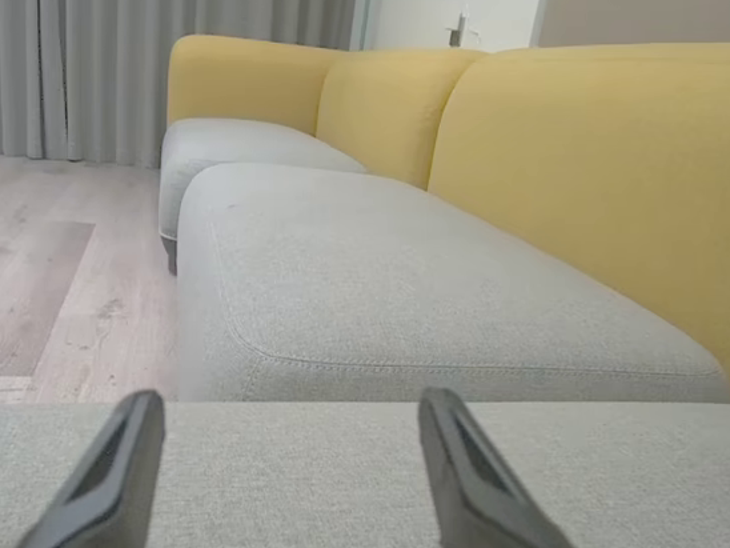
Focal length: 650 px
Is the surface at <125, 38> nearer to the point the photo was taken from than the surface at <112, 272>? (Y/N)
N
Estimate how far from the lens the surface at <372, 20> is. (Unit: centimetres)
328 centimeters
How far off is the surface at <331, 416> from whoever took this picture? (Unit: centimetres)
39 centimeters
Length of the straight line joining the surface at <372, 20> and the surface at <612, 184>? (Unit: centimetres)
251 centimeters
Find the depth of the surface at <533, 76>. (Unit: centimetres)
132 centimeters
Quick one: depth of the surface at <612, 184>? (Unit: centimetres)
102 centimeters
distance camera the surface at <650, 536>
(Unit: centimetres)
30 centimeters
